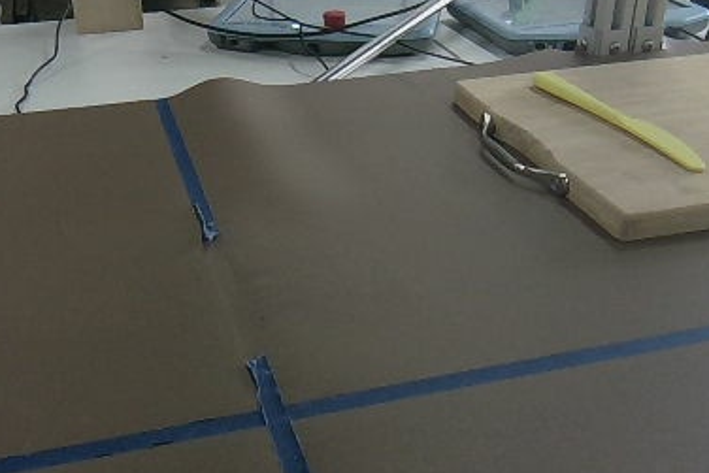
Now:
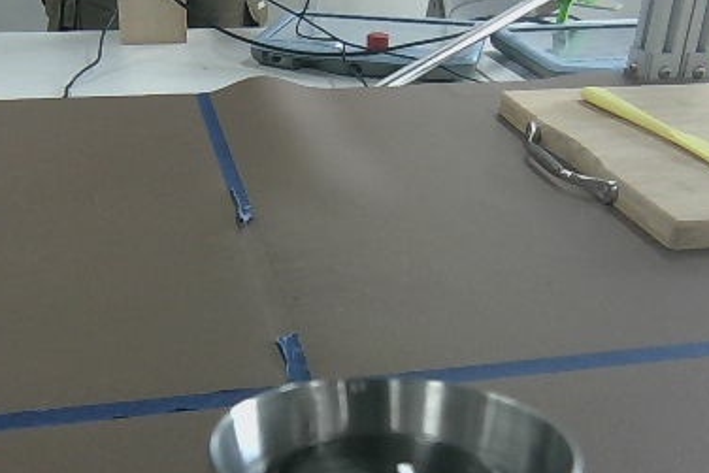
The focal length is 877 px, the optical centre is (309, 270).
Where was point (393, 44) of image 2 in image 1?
[349, 21]
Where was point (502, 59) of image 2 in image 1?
[459, 27]
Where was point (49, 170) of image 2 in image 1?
[16, 194]
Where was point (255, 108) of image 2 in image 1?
[214, 114]
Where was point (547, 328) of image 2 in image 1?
[505, 332]
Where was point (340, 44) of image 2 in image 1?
[297, 25]
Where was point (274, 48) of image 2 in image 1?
[231, 31]
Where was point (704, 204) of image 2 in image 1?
[651, 193]
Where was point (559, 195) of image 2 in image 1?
[513, 187]
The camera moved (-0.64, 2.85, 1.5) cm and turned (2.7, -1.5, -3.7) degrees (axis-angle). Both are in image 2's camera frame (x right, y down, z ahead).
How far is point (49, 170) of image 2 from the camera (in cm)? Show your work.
Match in image 1: (16, 194)
Lens distortion: small
With the camera's turn undone = (16, 194) rotated by (-2.7, 1.5, 3.7) degrees = (46, 218)
Disparity in y = 218 - 170 = 48 px
Pixels from centre = 218 - 270 = -52 px
Depth = (focal length * move down - pixels from centre * move ahead) / disparity = (877 * 2.85 - (-52) * 1.5) / 48 = (2499.45 - (-78)) / 48 = 2577.45 / 48 = 53.7 cm
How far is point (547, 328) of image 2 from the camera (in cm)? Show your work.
Match in image 1: (505, 332)
Lens distortion: small
With the camera's turn undone = (505, 332) rotated by (-2.7, 1.5, 3.7) degrees = (524, 388)
Disparity in y = 388 - 328 = 60 px
Pixels from centre = 388 - 270 = 118 px
Depth = (focal length * move down - pixels from centre * move ahead) / disparity = (877 * 2.85 - 118 * 1.5) / 60 = (2499.45 - 177) / 60 = 2322.45 / 60 = 38.7 cm
